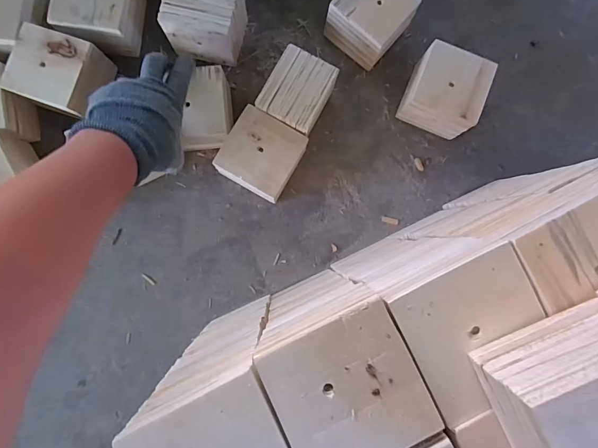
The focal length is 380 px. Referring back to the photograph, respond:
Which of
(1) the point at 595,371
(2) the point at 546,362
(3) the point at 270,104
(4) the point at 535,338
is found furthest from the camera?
(3) the point at 270,104

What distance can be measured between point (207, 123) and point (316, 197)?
18.2 cm

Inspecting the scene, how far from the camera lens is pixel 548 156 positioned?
563mm

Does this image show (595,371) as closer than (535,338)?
Yes

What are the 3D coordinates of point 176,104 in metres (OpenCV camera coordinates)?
(-0.138, -0.136, 0.419)

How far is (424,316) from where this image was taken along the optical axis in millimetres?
248

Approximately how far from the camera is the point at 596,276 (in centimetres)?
25.1

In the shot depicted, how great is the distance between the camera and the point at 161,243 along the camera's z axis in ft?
1.749

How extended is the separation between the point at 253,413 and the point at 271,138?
12.89 inches

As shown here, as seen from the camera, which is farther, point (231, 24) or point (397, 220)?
point (397, 220)

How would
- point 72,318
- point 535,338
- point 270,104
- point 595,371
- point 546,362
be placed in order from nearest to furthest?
point 595,371
point 546,362
point 535,338
point 270,104
point 72,318

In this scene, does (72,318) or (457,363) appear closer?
(457,363)

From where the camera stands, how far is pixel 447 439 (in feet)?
0.805

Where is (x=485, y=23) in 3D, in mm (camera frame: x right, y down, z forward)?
(291, -314, 573)

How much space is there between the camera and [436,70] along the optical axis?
48.8 centimetres

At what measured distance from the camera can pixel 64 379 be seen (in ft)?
1.713

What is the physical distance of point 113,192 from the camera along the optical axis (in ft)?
1.024

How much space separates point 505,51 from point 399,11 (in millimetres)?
202

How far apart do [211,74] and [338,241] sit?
283 mm

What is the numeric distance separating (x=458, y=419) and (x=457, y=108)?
0.378m

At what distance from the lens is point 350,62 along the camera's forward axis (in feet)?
1.838

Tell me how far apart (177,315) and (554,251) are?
0.444 metres

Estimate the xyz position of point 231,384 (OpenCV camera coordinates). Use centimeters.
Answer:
(-4.1, 9.7, 23.7)
